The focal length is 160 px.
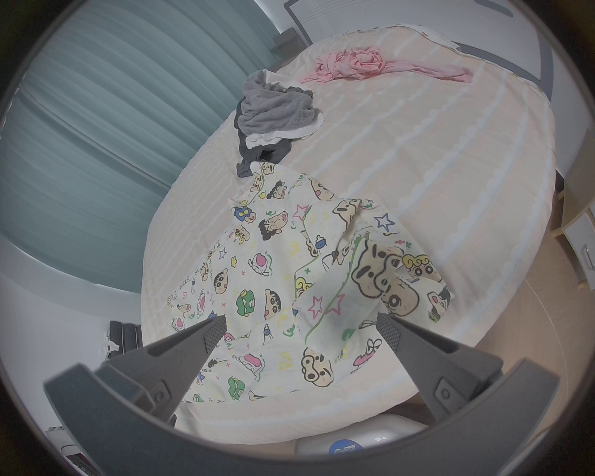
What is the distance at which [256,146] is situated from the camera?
418 millimetres

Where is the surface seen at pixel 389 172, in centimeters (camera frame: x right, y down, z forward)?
(13.9, -9.9, 21.2)

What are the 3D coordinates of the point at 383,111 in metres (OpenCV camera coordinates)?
(0.178, -0.262, 0.251)

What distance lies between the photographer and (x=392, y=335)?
70mm

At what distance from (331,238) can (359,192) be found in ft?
0.303

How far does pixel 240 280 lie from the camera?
28.6 cm

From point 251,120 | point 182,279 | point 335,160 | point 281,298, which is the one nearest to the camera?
point 281,298

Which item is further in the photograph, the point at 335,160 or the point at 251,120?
the point at 251,120

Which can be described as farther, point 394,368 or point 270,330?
point 270,330

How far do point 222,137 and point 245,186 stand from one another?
60.5 cm

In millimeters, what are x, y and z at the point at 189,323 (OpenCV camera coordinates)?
(-270, 213, 327)

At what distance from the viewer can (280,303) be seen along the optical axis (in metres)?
0.223

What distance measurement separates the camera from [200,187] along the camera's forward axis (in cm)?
59.2

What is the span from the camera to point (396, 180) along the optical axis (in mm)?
203

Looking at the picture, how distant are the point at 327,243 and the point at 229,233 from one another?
231mm

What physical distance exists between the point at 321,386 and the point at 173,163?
1657 millimetres

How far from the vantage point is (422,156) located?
0.621ft

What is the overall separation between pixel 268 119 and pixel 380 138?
27.4 centimetres

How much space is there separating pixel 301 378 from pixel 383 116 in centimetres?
45.3

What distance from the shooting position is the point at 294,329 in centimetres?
18.0

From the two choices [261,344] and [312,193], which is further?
[312,193]

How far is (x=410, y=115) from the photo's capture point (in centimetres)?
21.8

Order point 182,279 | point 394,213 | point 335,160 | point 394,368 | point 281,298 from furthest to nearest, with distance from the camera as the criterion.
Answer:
1. point 182,279
2. point 335,160
3. point 281,298
4. point 394,213
5. point 394,368
